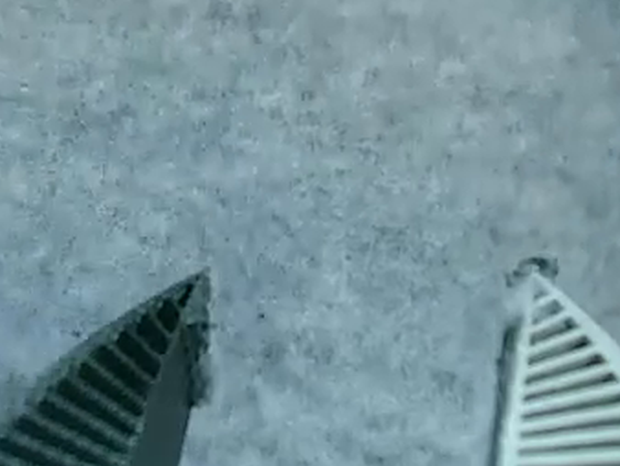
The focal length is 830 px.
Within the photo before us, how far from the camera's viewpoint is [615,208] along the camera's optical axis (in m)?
0.19

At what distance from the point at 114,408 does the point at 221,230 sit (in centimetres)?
9.0

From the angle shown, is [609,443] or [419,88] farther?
[419,88]

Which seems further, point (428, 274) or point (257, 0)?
point (257, 0)

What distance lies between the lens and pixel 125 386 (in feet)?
0.35

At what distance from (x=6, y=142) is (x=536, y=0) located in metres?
0.14

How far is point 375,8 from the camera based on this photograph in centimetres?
20.9

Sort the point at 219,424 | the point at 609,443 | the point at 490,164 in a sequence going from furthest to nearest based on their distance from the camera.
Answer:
the point at 490,164
the point at 219,424
the point at 609,443

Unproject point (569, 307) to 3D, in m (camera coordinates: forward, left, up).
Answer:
(0.116, -0.035, -0.010)

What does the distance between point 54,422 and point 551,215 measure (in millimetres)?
129

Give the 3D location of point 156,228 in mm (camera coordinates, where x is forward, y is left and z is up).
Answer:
(189, 35, 1)

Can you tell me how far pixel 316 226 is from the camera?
189mm

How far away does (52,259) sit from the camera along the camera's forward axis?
0.19 meters

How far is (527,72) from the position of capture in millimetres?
203

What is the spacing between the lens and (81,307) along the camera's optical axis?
182mm

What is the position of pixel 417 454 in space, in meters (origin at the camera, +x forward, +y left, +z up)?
(0.173, -0.021, -0.044)

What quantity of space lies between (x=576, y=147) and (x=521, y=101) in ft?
0.05

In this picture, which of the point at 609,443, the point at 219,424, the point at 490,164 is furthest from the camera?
the point at 490,164

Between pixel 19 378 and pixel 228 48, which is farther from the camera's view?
pixel 228 48

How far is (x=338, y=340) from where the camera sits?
181 millimetres

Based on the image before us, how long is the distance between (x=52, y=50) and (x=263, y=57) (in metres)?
0.05

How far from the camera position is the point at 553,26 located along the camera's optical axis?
8.18 inches

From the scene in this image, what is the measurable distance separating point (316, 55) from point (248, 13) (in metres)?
0.02
